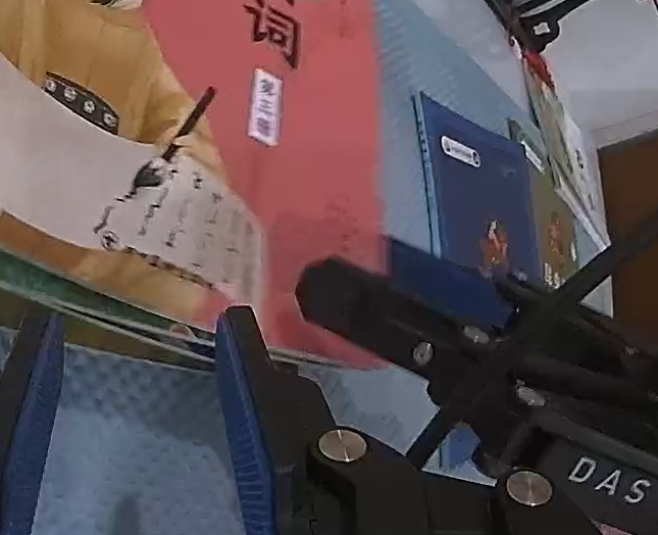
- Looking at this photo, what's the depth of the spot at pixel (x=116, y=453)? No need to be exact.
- 8 in
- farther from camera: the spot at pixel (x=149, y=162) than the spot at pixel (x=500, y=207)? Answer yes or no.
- no
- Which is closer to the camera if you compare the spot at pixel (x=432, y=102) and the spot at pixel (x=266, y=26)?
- the spot at pixel (x=266, y=26)
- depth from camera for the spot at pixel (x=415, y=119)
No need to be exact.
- 15 in
